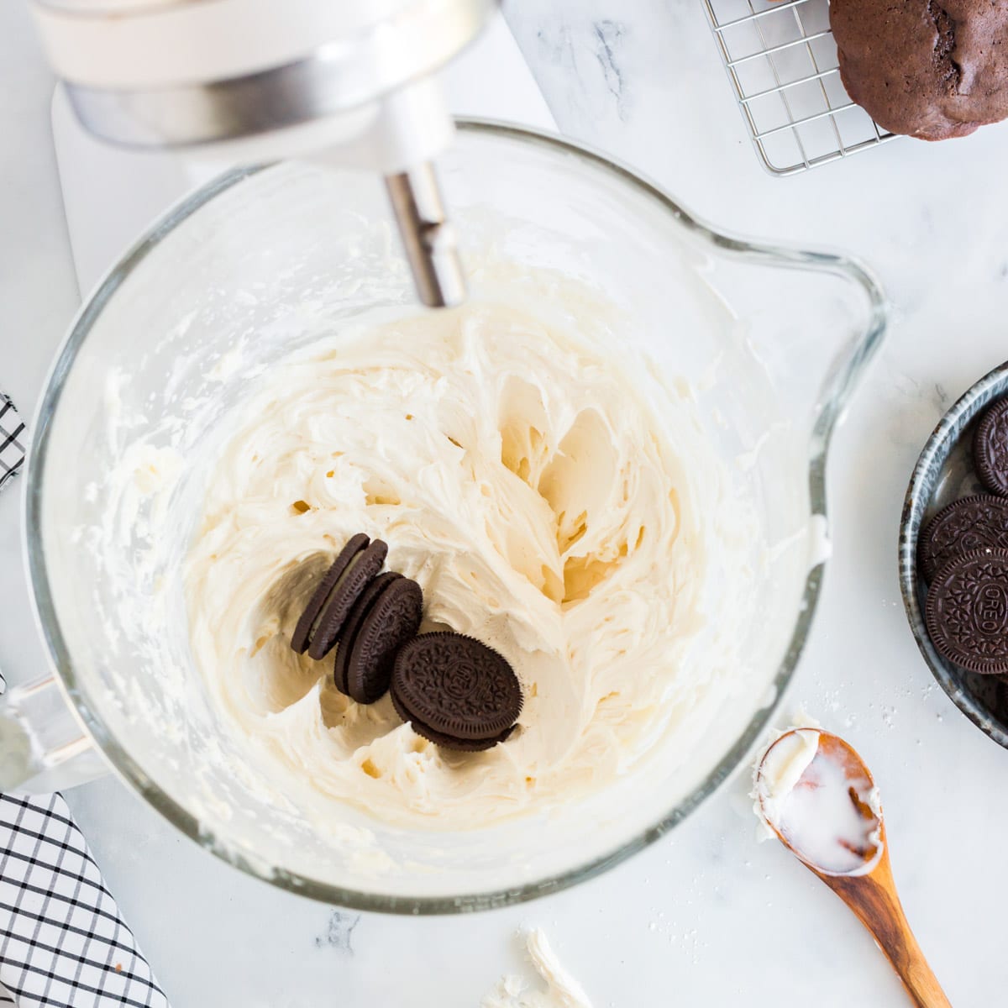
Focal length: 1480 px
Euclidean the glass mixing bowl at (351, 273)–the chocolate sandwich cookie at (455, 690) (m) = 0.142
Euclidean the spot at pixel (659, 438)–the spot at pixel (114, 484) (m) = 0.173
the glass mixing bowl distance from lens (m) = 0.475
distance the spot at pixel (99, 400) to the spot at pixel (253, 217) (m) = 0.072
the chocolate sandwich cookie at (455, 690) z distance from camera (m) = 0.494
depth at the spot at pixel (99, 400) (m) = 0.442
